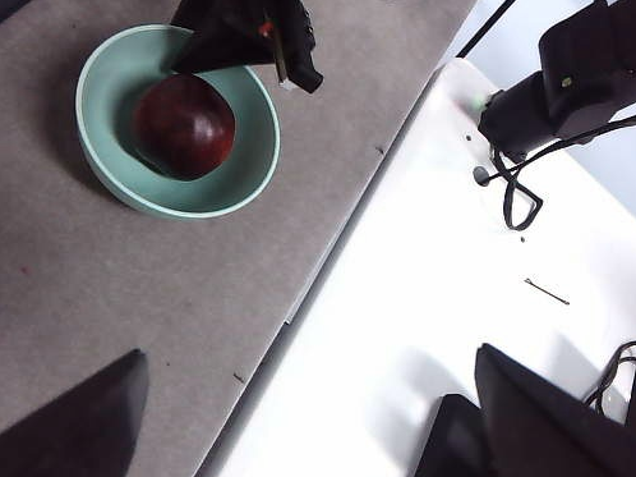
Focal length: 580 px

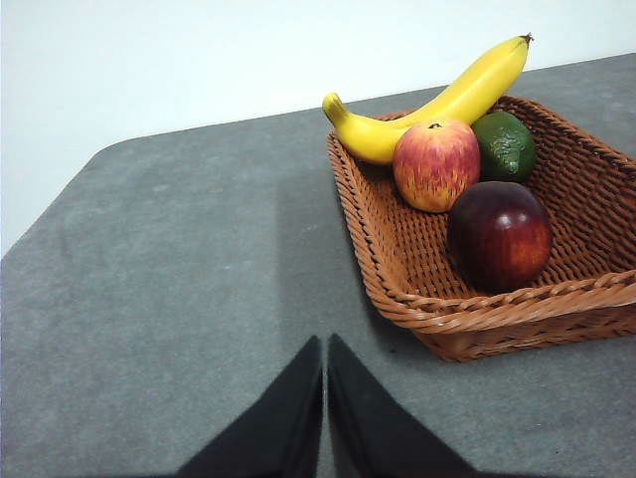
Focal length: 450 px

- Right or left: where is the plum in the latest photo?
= right
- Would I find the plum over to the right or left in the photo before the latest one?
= left
